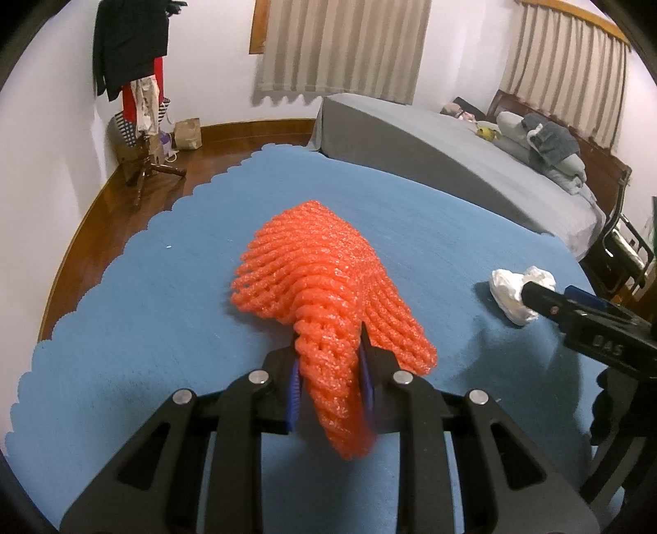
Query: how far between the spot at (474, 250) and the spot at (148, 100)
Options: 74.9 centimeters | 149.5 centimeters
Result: 149.5 centimeters
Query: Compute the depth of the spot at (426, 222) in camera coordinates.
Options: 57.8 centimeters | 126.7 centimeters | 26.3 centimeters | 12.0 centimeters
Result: 26.3 centimeters
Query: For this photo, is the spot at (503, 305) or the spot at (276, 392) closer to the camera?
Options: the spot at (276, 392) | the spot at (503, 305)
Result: the spot at (276, 392)
